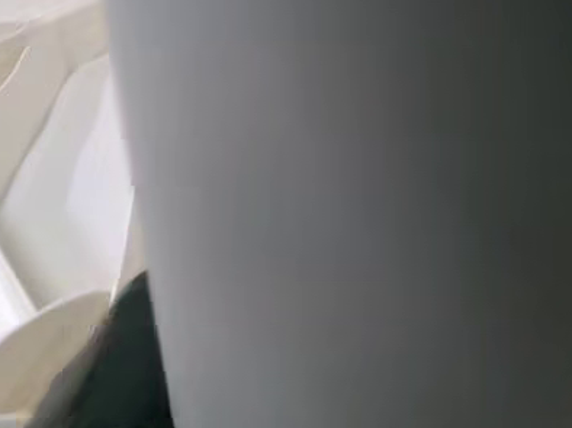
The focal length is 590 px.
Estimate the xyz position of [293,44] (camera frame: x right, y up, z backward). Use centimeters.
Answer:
(0.1, 1.2, -4.1)

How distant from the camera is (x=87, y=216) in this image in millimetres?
230

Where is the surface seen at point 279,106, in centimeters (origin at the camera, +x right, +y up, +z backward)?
(0.0, 0.8, -4.3)

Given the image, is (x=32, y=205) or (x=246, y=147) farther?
(x=32, y=205)

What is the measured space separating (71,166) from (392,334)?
24.3 cm

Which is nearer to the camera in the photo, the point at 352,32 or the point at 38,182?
the point at 352,32

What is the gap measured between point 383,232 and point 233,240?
0.043 ft

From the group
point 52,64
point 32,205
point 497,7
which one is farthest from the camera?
point 52,64

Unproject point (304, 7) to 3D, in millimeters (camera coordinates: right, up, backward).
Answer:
(1, 14, -40)

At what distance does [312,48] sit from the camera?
4.1 centimetres

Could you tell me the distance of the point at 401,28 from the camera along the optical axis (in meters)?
0.04

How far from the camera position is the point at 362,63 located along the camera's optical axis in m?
0.04

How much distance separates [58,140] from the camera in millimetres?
295

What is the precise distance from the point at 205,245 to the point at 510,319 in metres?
0.03

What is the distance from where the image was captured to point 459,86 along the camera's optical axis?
1.56 inches

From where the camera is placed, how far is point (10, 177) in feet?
0.86

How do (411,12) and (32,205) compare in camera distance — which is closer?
(411,12)

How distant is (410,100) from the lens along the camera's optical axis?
0.04 m

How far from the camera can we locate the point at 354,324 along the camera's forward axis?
0.167ft

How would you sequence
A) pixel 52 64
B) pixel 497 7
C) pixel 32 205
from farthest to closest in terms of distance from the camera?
1. pixel 52 64
2. pixel 32 205
3. pixel 497 7
